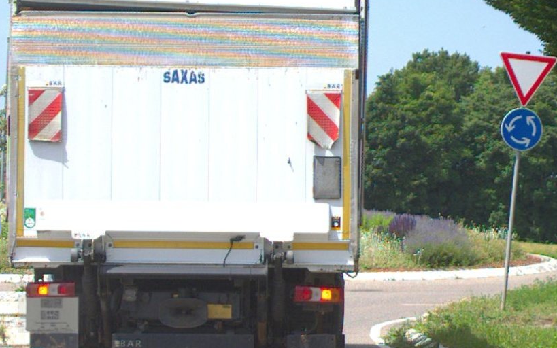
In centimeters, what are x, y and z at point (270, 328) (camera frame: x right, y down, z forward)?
(-6, 112, 1696)

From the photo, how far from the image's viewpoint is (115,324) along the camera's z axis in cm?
1691

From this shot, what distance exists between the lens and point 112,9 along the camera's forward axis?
16992 millimetres

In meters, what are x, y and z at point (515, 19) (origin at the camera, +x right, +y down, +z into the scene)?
(3.36, -2.17, 33.07)

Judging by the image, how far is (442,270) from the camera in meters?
45.2

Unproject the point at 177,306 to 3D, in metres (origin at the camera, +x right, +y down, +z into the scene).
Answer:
(-0.73, 0.95, 16.83)

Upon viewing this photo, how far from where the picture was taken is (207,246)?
1654cm

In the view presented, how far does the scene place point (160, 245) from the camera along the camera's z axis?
54.2ft

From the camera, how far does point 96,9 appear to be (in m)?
17.2

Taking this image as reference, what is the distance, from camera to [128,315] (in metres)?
18.4

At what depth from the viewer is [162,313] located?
16837 mm

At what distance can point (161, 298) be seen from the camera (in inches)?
663
